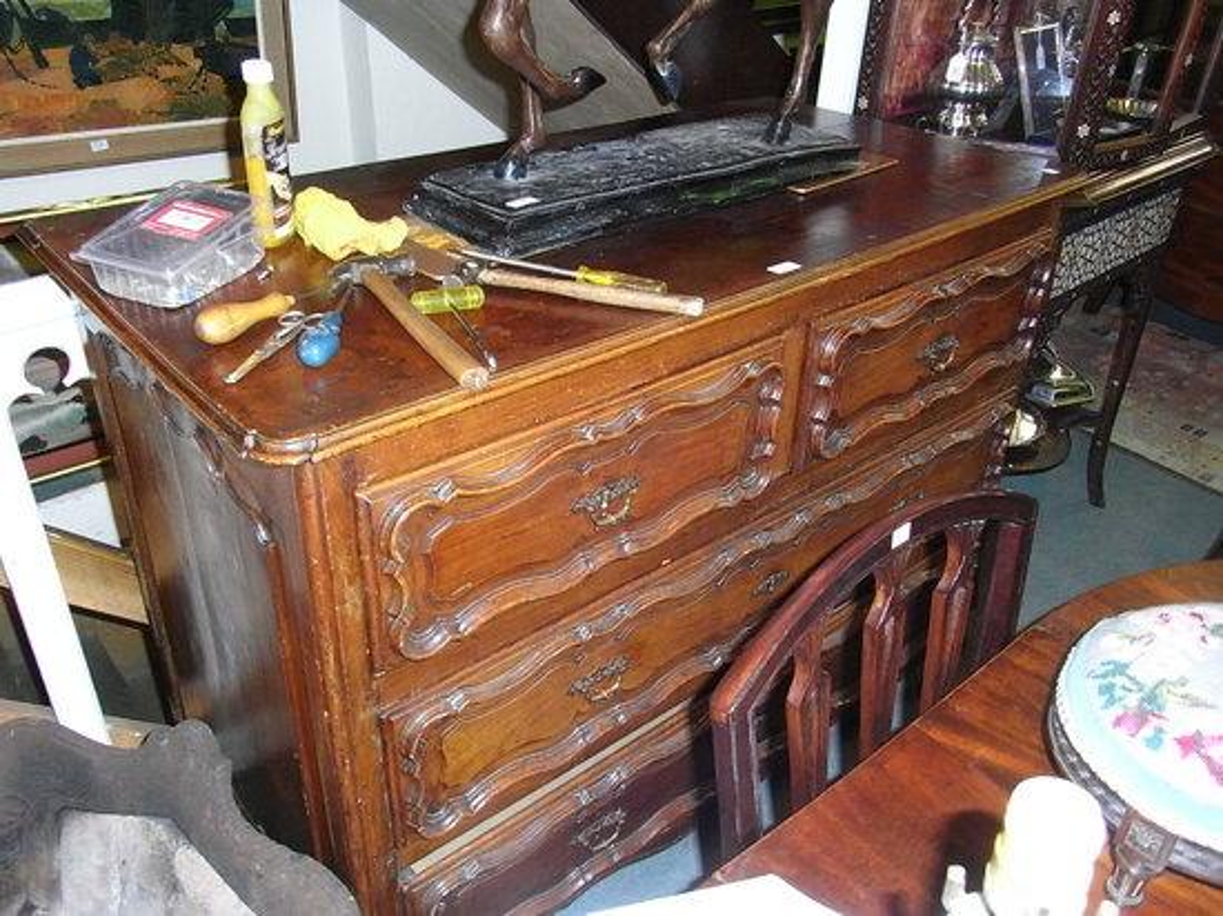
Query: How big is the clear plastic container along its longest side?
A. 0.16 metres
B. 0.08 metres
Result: A. 0.16 metres
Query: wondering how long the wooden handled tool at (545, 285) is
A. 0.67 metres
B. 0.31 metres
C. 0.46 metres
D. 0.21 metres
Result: B. 0.31 metres
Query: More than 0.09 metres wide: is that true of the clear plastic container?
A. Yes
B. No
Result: A. Yes
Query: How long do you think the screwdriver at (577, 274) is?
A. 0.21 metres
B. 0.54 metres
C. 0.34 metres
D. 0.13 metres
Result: A. 0.21 metres
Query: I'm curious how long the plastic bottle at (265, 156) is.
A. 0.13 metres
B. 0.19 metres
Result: B. 0.19 metres
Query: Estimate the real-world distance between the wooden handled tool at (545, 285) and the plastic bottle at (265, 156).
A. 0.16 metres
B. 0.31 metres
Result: B. 0.31 metres
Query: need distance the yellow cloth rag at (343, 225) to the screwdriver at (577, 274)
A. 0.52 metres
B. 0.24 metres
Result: B. 0.24 metres
